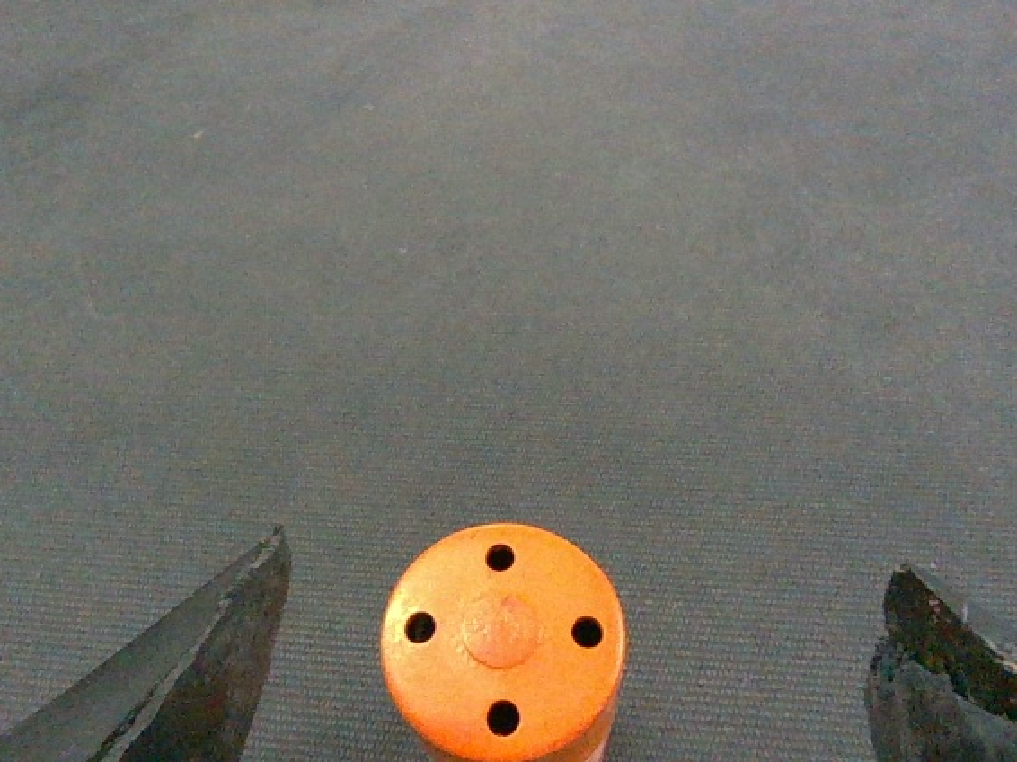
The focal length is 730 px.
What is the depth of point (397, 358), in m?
0.303
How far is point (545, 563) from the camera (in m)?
0.143
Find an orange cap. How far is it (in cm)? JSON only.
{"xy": [502, 635], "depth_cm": 13.4}
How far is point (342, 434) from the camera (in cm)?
27.7
